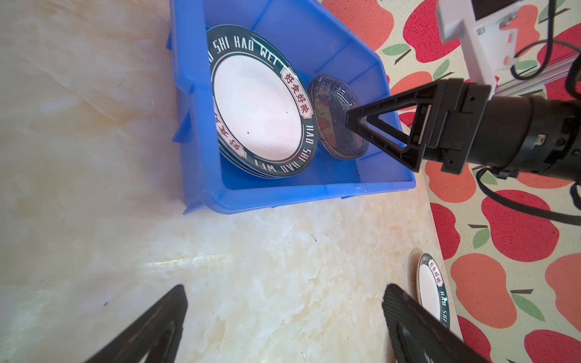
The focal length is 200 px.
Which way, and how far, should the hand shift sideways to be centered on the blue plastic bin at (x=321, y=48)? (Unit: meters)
right by 0.063m
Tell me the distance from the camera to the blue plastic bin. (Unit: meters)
0.330m
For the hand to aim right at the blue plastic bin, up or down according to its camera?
up
